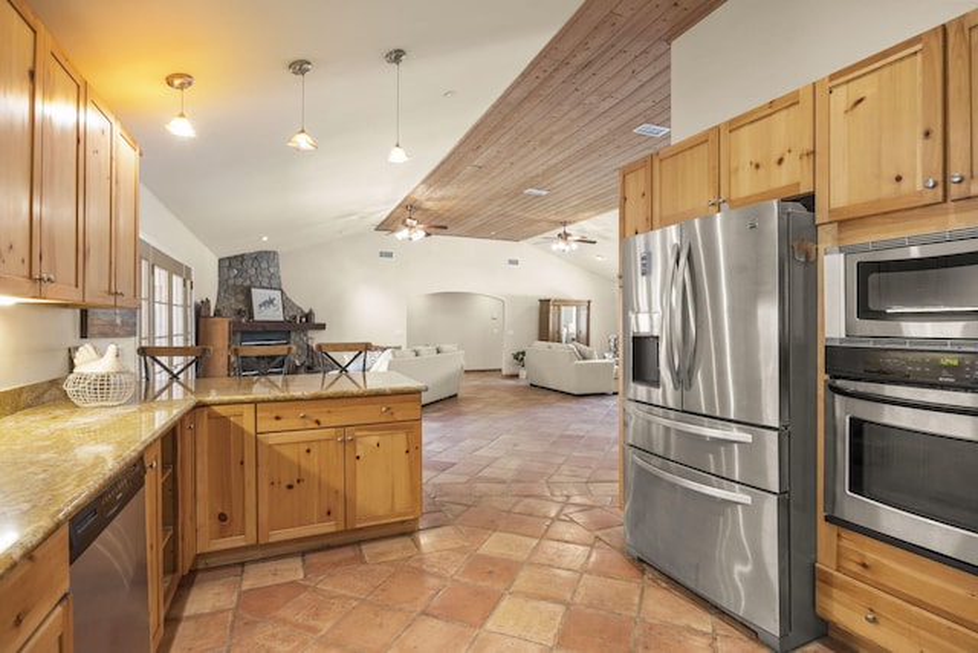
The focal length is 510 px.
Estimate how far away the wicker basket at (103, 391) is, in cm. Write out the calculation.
Edge pixels: (63, 389), (135, 388)
Real span: about 32.5 cm
Span in pixels = sqrt((135 - 63)^2 + (389 - 388)^2) = 72 px
Depth = focal length * real span / span in pixels = 510 * 32.5 / 72 = 230.2 cm
